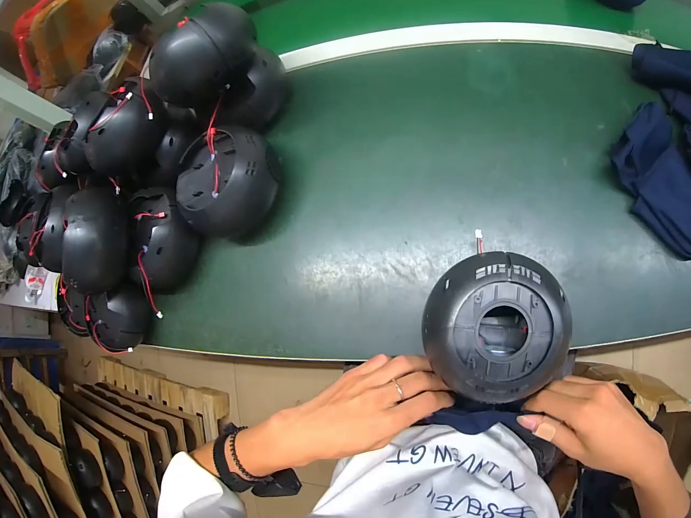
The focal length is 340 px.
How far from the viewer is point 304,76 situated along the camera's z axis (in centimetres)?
41.3

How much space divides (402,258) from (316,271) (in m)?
0.10

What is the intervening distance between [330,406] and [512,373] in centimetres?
15.9

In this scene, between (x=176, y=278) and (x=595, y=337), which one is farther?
(x=176, y=278)

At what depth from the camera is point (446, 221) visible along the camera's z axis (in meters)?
0.34

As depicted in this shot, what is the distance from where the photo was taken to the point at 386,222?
0.36 metres

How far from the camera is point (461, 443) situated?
1.182 feet

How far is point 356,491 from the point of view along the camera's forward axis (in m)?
0.34

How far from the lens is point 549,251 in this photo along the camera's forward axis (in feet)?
0.98

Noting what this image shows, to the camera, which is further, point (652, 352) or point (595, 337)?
point (652, 352)

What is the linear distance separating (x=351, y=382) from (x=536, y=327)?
170mm

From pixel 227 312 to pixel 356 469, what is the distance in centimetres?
25.8

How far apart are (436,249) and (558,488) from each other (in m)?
0.58

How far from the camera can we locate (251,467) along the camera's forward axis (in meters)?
0.29

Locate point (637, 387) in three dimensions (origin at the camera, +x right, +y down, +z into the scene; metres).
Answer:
(0.626, 0.287, 0.482)

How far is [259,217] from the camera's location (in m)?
0.40

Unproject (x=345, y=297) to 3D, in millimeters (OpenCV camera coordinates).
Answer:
(-1, 42, 363)

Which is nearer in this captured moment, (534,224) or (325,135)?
(534,224)

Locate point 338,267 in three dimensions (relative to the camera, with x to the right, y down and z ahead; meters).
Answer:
(-0.008, 0.009, 0.372)

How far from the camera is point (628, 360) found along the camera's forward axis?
79.9 cm

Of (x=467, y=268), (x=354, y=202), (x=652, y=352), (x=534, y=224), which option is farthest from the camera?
(x=652, y=352)

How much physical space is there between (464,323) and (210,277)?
33.6cm

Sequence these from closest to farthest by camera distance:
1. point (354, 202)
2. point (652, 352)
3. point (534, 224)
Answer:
point (534, 224) < point (354, 202) < point (652, 352)
